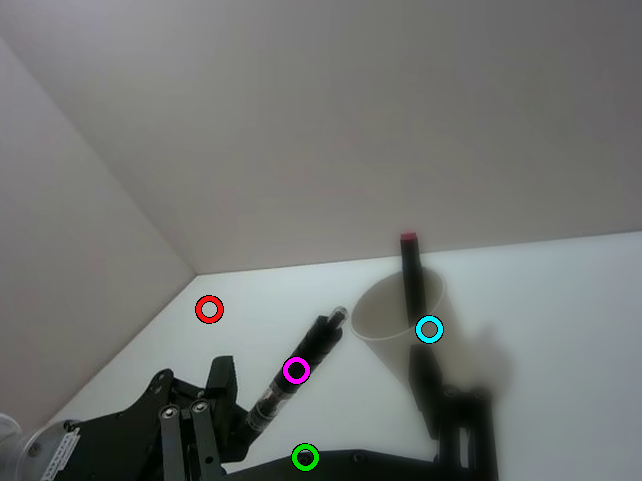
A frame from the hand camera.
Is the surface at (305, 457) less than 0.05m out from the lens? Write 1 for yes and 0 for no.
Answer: 0
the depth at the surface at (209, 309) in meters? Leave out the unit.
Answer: 0.836
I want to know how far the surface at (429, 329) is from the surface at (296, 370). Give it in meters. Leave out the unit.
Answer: 0.185
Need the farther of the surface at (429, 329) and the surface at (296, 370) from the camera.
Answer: surface at (429, 329)
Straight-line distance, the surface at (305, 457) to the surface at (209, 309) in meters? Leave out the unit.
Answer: 0.752
